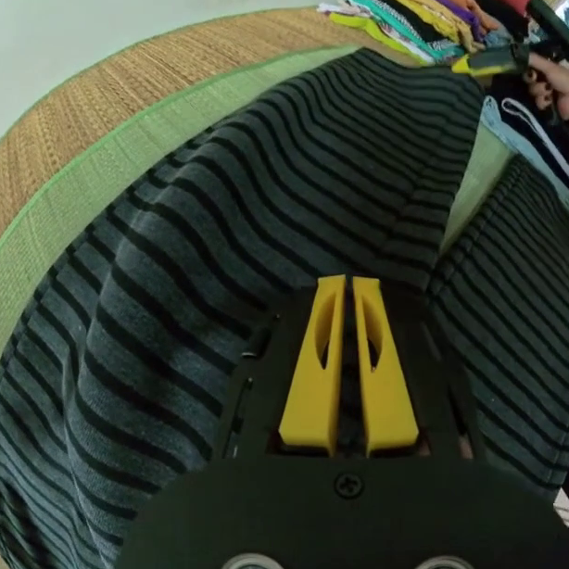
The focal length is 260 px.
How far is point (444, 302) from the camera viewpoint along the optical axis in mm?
217

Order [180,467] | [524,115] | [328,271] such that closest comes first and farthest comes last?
[180,467]
[328,271]
[524,115]

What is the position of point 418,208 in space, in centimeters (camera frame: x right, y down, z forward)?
(13.7, -8.2, 24.0)

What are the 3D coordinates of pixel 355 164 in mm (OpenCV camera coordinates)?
(71, -131, 257)

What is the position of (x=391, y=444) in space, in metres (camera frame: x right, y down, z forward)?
(0.026, 0.042, 0.056)

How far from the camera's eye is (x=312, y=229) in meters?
0.22

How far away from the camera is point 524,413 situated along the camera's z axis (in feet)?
0.57

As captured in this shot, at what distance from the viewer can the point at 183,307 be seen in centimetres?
18.7

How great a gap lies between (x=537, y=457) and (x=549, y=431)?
0.118 ft

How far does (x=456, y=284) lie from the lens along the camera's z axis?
22.4 cm

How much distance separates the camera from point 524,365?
0.635 feet

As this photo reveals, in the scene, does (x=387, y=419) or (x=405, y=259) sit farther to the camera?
(x=405, y=259)

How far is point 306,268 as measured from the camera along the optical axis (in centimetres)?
20.9

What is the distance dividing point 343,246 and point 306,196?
60 mm

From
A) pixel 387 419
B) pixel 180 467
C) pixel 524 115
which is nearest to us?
pixel 387 419

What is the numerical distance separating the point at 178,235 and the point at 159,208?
30mm

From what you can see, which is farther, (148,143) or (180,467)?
(148,143)

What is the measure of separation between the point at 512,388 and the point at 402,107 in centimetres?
41.7

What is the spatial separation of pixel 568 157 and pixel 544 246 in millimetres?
276

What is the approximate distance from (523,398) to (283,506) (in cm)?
29.7

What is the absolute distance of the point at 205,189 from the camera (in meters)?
0.20

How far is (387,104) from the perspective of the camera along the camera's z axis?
1.034 ft

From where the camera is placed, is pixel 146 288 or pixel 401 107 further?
pixel 401 107
